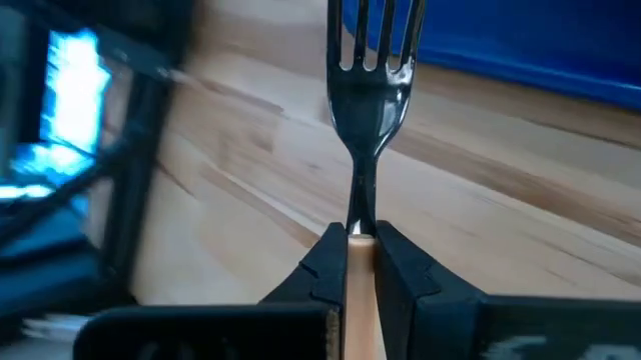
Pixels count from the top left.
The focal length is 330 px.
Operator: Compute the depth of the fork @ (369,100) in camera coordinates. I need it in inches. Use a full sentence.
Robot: Along the camera's viewing axis, the fork @ (369,100) is 3.7 inches out.
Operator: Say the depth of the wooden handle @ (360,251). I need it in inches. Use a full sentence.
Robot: Seen from the camera, the wooden handle @ (360,251) lies at a depth of 3.7 inches.
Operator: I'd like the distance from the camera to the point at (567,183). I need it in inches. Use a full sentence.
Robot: In this image, the depth of the point at (567,183) is roughly 7.0 inches.
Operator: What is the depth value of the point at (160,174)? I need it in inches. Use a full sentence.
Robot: Seen from the camera, the point at (160,174) lies at a depth of 16.3 inches.
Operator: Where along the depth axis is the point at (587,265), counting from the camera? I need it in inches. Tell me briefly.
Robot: The point at (587,265) is at a depth of 6.8 inches.
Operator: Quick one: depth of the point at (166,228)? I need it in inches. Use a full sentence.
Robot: In this image, the depth of the point at (166,228) is roughly 16.1 inches.
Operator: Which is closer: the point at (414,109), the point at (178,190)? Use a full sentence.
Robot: Of the point at (414,109) and the point at (178,190), the lower depth value goes to the point at (414,109).
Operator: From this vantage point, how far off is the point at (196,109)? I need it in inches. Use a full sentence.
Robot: Measured from the camera, the point at (196,109) is 14.5 inches away.
